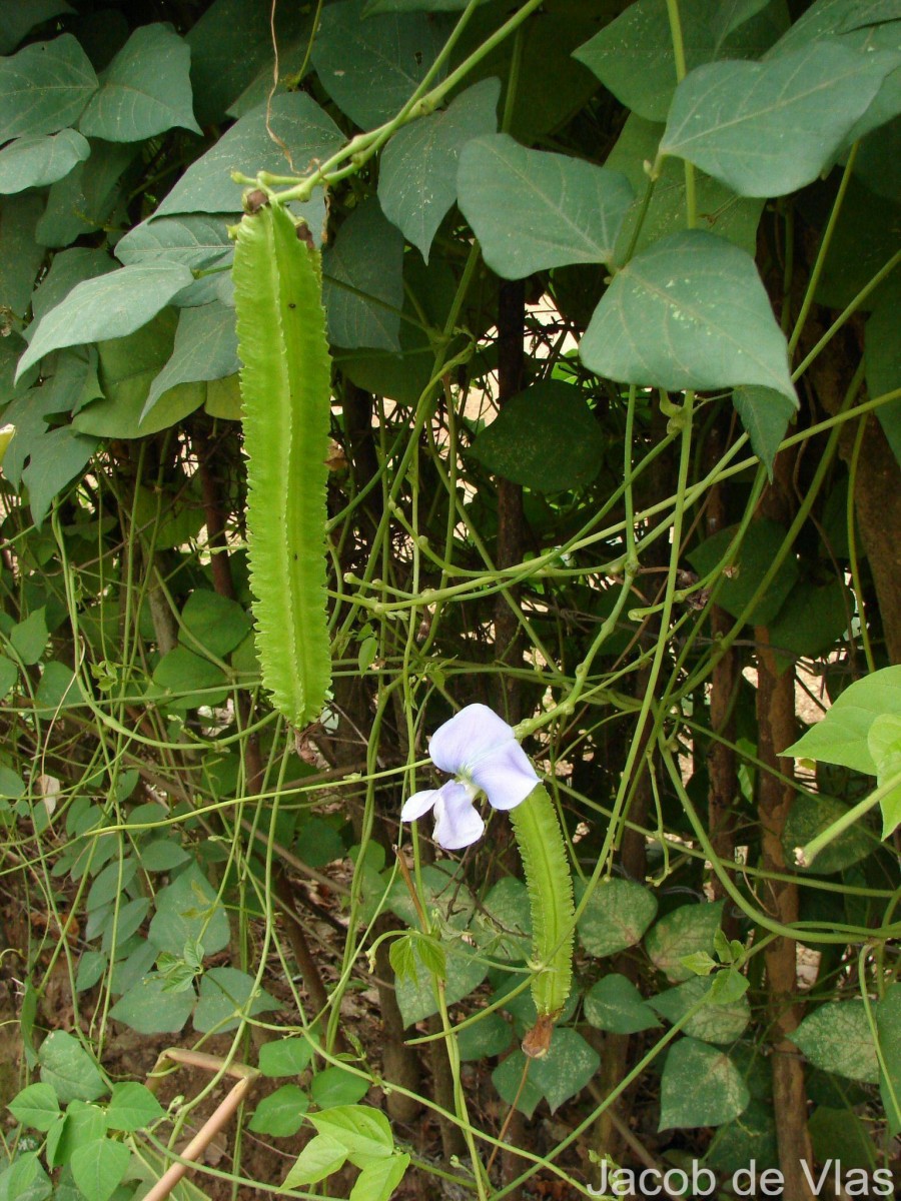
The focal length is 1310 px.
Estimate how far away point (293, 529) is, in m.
0.385
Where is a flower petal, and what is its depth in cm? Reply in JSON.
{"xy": [468, 738], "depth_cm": 43.4}
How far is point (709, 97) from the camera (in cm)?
37.6
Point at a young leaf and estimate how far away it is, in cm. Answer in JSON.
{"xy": [428, 162], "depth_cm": 43.9}
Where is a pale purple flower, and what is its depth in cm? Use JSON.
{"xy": [473, 775], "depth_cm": 42.8}
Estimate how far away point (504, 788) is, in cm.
42.4
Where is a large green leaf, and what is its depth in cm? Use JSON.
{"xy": [687, 320], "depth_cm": 35.8}
